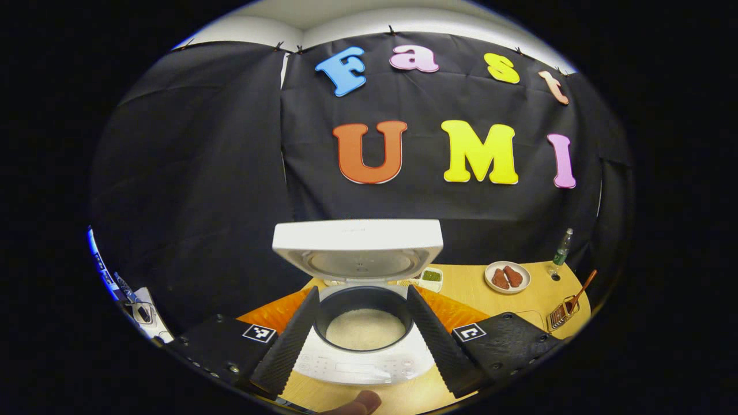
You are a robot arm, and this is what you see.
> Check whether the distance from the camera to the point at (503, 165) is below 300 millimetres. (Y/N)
N
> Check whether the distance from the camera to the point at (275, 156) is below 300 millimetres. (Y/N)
N
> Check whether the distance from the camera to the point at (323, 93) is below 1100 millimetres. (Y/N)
Y
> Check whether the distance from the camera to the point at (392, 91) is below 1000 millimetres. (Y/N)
Y
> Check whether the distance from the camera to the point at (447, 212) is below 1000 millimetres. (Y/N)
Y
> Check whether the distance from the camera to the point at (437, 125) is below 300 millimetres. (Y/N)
N
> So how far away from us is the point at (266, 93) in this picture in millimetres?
~582 millimetres
